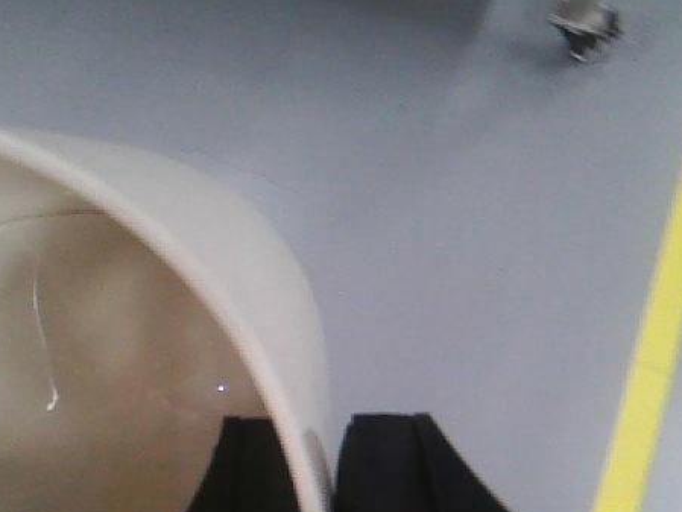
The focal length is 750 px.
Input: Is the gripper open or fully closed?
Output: Partly open, around the rim
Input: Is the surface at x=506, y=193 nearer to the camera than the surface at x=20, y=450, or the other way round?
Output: The surface at x=20, y=450.
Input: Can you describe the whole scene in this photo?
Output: A pale, round-rimmed container fills the left side of the view, with dark gripper fingers at its edge along the bottom. Behind it is a plain grey surface with a yellow stripe running down the right side. A small, blurry metallic-looking object sits near the top right.
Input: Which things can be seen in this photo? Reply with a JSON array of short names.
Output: ["pale round-rimmed container", "black gripper fingers", "grey surface", "yellow stripe", "small metallic-looking object"]
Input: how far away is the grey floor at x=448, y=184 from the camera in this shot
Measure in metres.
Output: 1.299 metres.
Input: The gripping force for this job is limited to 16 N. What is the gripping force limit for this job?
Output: 16 N
